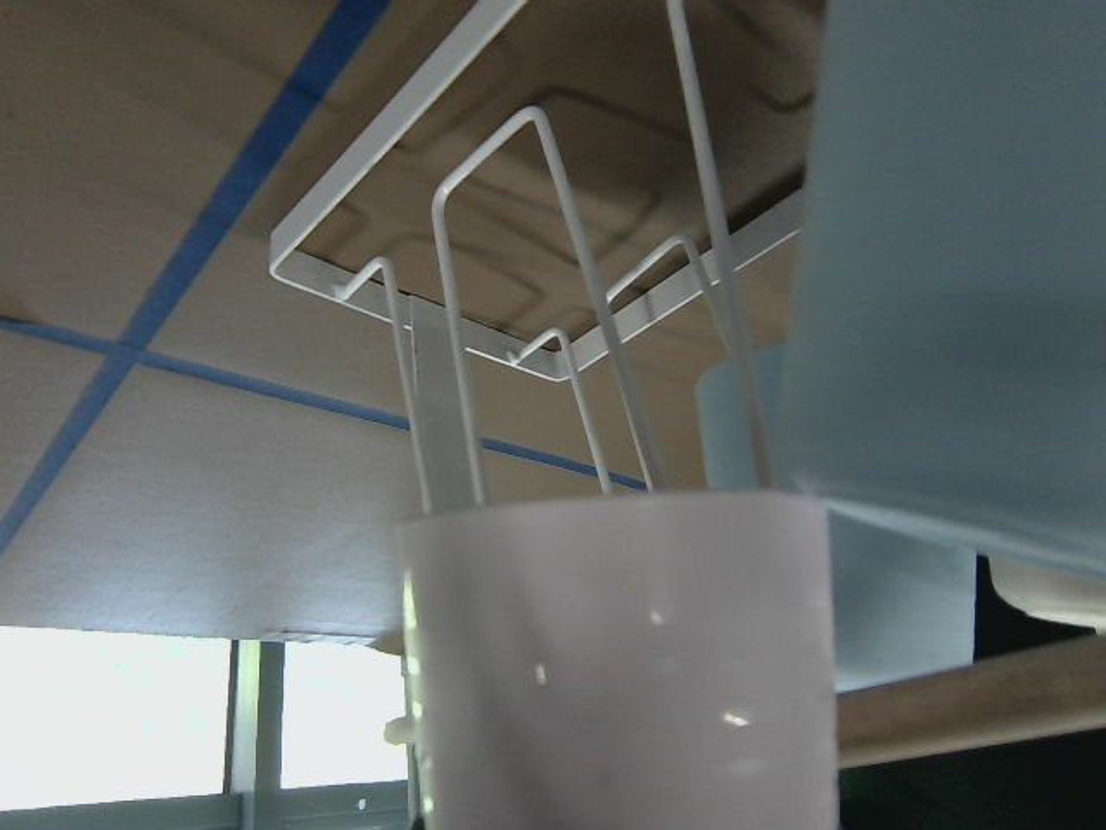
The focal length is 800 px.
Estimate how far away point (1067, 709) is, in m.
0.125
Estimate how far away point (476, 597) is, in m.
0.108
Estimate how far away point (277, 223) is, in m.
0.251
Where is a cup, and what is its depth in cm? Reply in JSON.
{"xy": [619, 657], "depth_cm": 10.0}
